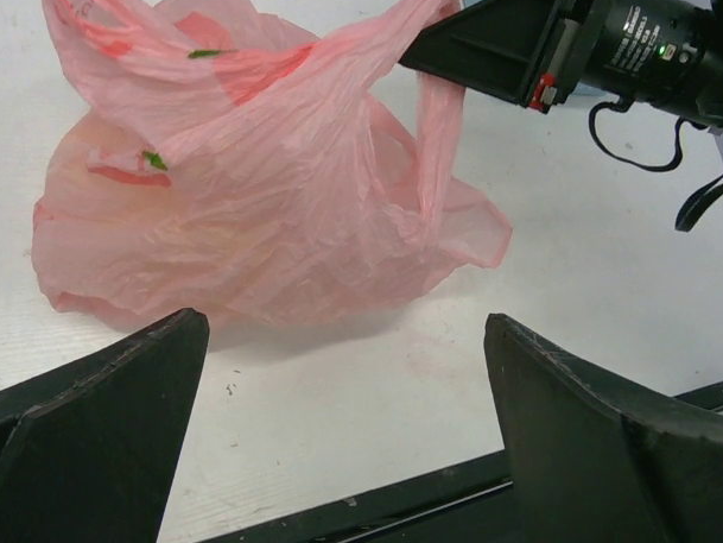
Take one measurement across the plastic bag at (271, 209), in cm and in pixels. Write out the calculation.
Actual size ≈ 23.8 cm
Edge pixels: (271, 323), (273, 15)
Apparent size = √((273 − 271)² + (323 − 15)²) = 308 px
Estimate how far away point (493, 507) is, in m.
0.478
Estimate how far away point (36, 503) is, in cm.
7.3
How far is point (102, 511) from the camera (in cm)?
9.2
